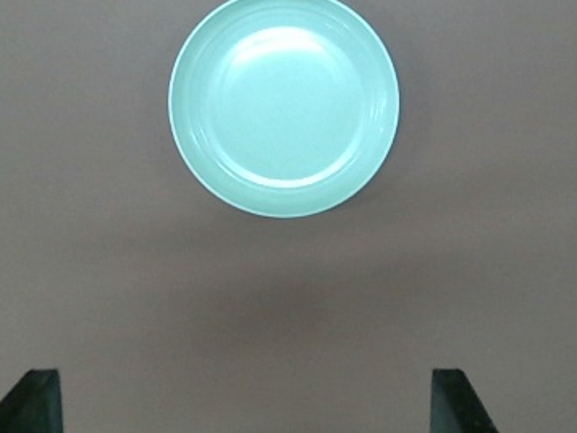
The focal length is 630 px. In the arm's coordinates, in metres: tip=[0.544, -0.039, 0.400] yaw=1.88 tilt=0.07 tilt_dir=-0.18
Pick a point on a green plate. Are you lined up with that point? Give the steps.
Green plate: pixel (285, 81)
Where the gripper would land: (291, 147)
Offset right in the picture: about -0.005 m
Offset up in the picture: about 0.058 m
Picture right, in the arm's axes = (cos(yaw), sin(yaw)) = (cos(1.88), sin(1.88)) = (-0.304, 0.953)
Picture up, in the arm's axes = (-sin(yaw), cos(yaw)) = (-0.953, -0.304)
Move = offset right * picture right + offset up * picture up = -0.005 * (-0.304, 0.953) + 0.058 * (-0.953, -0.304) = (-0.054, -0.022) m
Target = tip + move = (0.544, -0.039) + (-0.054, -0.022) = (0.490, -0.061) m
Distance to move = sqrt((-0.054)^2 + (-0.022)^2) = 0.058 m
Lined up (within 0.02 m)? 0.058 >= 0.02, so no
